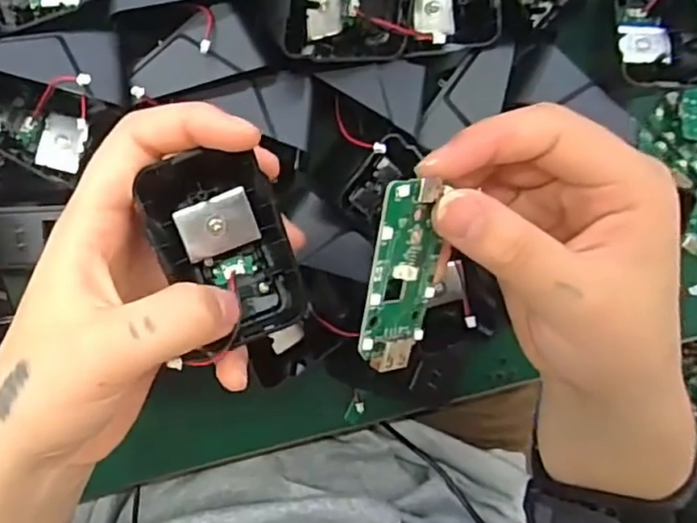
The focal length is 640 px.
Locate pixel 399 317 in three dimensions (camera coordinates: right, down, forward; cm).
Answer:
(1.5, 1.9, 22.0)

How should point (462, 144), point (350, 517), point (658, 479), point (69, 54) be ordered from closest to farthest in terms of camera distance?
point (462, 144) < point (69, 54) < point (658, 479) < point (350, 517)

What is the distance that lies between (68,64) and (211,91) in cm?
6.5

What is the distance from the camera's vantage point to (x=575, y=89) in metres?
0.33

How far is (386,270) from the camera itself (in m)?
0.21

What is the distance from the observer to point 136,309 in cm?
18.6

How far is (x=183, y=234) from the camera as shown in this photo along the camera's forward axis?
0.22 metres

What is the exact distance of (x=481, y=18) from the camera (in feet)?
1.03

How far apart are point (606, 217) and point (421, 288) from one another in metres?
0.06

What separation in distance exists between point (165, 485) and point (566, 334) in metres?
0.30

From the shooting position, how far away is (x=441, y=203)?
0.684 ft

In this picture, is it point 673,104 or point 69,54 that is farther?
point 673,104

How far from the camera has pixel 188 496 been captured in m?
0.41

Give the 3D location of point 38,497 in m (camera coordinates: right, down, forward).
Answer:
(-0.112, 0.085, 0.215)

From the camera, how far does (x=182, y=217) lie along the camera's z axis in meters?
0.22

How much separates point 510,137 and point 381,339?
7.6 cm

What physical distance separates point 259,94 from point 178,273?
10.1cm

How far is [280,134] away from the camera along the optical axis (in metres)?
0.28

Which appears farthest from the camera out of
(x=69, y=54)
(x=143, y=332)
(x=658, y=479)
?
(x=658, y=479)

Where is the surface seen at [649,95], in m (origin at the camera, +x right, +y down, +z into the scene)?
(0.154, -0.089, 0.375)

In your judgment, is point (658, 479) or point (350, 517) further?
point (350, 517)

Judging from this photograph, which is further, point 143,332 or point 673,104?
point 673,104

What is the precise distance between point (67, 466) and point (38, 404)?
4.4 centimetres
